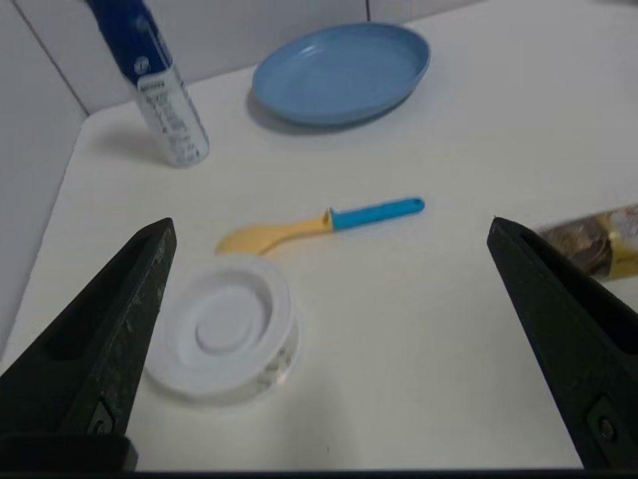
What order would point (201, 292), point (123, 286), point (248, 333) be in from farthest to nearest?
point (201, 292)
point (248, 333)
point (123, 286)

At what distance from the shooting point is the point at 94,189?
1.458ft

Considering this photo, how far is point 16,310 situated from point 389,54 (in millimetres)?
463

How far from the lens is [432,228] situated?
328 mm

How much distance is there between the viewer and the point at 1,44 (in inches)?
16.56

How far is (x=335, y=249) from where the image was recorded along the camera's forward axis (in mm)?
331

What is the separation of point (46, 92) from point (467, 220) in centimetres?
48.5

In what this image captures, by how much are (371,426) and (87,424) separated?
0.202 m

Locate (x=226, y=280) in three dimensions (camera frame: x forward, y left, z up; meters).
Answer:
(0.297, 0.064, -0.029)

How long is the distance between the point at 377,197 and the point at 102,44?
41.0 cm

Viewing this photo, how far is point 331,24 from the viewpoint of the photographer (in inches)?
21.80

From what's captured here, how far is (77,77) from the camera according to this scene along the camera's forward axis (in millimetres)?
537

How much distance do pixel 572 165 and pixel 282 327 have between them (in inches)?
10.30

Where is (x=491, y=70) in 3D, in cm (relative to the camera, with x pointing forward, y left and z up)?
(45.1, -17.8, 17.4)

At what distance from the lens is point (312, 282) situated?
1.034 feet

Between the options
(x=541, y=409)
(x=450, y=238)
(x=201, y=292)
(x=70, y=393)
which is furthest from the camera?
(x=450, y=238)

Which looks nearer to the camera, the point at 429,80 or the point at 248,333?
the point at 248,333

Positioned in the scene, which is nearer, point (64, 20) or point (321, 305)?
point (321, 305)

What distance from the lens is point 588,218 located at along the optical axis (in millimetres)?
266

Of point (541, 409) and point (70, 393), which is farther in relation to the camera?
point (541, 409)

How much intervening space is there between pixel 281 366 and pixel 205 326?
0.195 feet

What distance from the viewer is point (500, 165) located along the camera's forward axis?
0.359m

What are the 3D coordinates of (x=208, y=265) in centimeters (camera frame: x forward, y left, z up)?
(29.8, 7.8, -1.8)
